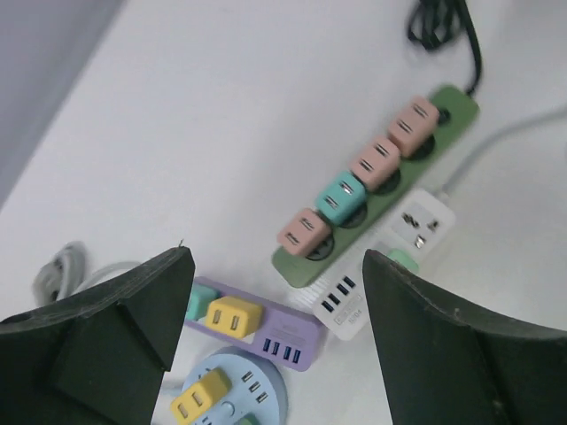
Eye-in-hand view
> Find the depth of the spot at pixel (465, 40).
Maybe 35.8 cm.
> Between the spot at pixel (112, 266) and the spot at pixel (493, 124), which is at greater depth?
Looks like the spot at pixel (112, 266).
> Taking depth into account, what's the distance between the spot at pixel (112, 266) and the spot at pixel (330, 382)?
29.4 cm
